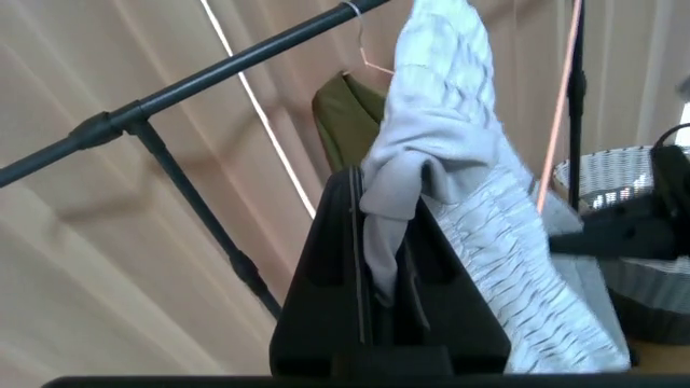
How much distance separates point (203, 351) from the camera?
87.2cm

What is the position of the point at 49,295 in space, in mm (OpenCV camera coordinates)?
(-533, 183, 631)

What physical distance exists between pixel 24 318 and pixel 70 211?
0.22 metres

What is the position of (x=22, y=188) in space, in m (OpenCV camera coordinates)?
(-0.492, -0.012, 0.534)

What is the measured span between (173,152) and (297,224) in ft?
0.97

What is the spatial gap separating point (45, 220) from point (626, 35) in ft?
4.36

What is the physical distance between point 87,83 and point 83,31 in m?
0.07

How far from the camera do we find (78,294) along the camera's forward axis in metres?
0.66

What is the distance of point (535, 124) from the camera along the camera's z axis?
90.7 centimetres

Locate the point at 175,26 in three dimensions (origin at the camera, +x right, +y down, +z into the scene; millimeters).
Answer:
(-235, -240, 491)

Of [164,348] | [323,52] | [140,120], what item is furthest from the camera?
[164,348]

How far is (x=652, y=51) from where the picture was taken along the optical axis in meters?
0.94

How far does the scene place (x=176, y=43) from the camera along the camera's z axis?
501mm

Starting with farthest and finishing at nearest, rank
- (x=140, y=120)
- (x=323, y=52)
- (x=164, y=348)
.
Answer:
1. (x=164, y=348)
2. (x=323, y=52)
3. (x=140, y=120)

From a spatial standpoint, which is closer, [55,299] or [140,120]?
[140,120]

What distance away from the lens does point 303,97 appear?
638mm

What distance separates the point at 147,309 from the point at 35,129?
1.400 ft

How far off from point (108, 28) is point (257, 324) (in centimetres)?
76.9

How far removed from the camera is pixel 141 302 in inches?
28.59

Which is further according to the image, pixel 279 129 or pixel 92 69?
pixel 279 129

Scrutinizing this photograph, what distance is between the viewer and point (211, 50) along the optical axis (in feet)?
1.73

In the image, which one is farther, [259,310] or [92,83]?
[259,310]

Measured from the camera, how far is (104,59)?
1.569 ft
